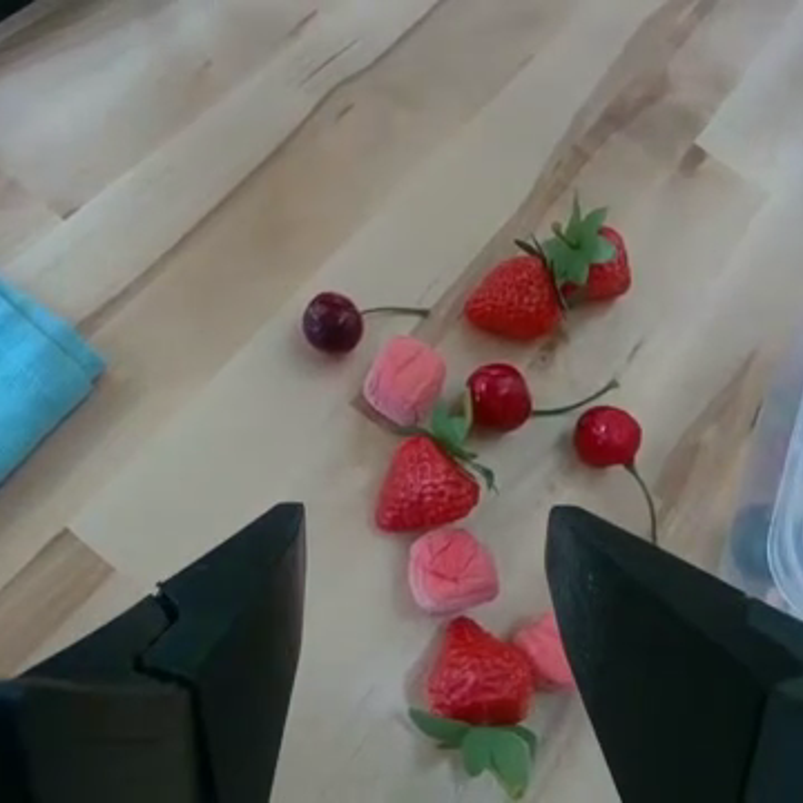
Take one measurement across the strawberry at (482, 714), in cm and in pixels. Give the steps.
Physical span ~ 3.4 cm
Edges: (462, 751), (518, 650)
Span in the image = sqrt((518 - 462)**2 + (751 - 650)**2) = 115 px
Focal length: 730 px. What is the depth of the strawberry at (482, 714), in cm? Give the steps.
Distance = focal length * physical span / span in the image = 730 * 3.4 / 115 = 21.6 cm
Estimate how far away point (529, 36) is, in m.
0.365
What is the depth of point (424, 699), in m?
0.234
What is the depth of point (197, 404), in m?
0.262
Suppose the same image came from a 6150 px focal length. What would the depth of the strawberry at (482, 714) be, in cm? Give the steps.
Distance = focal length * physical span / span in the image = 6150 * 3.4 / 115 = 181.8 cm
